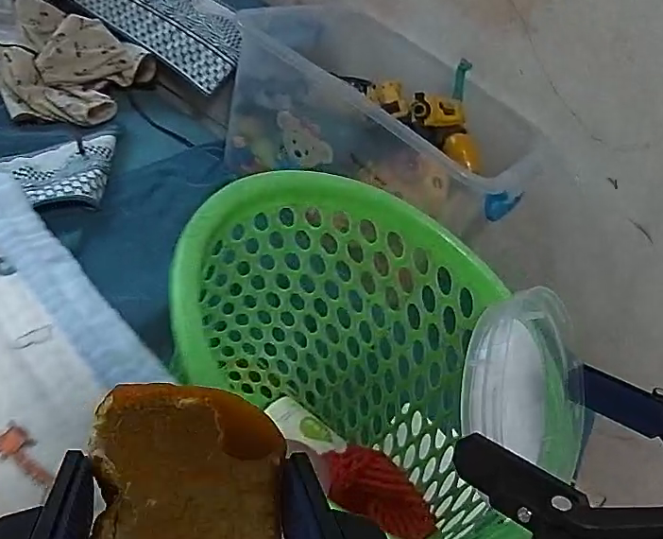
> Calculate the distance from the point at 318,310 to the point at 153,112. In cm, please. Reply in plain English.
The distance separating the point at 318,310 and the point at 153,112 is roughly 65.5 centimeters.
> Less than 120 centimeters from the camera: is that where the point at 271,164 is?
Yes.
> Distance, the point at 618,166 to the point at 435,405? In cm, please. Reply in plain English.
The real-world distance between the point at 618,166 and the point at 435,405 is approximately 59.5 centimeters.
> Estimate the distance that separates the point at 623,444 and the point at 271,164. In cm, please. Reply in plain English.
The real-world distance between the point at 623,444 and the point at 271,164 is approximately 80.0 centimeters.
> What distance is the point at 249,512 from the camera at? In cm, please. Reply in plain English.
The estimated depth of the point at 249,512 from the camera is 10.8 centimeters.
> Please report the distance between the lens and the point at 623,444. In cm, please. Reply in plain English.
The z-distance from the camera to the point at 623,444 is 95.6 centimeters.
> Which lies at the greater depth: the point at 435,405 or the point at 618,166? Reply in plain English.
In terms of distance to the camera, between the point at 435,405 and the point at 618,166 the larger belongs to the point at 618,166.
